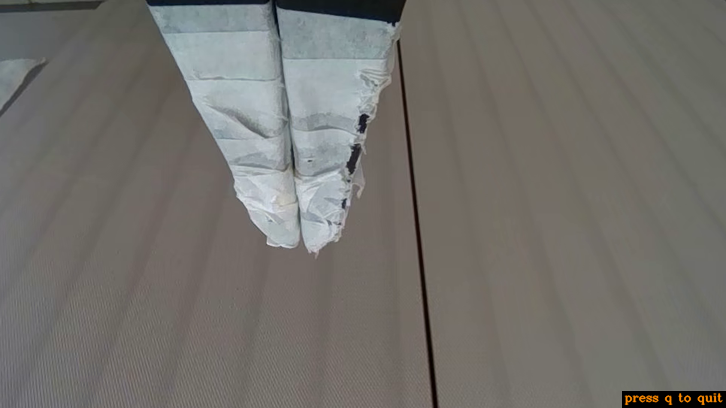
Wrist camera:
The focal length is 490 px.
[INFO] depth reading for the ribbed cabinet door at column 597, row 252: 316 millimetres.
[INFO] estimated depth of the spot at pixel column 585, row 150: 385 millimetres.
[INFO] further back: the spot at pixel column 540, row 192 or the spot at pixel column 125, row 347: The spot at pixel column 540, row 192.
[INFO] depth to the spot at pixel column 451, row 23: 557 millimetres.
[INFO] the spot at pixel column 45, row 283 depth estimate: 323 millimetres.
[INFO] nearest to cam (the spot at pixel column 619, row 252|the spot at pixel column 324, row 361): The spot at pixel column 324, row 361.
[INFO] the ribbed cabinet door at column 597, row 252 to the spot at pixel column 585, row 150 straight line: 102 millimetres.
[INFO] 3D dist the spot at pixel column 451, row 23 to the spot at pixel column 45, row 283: 473 millimetres.
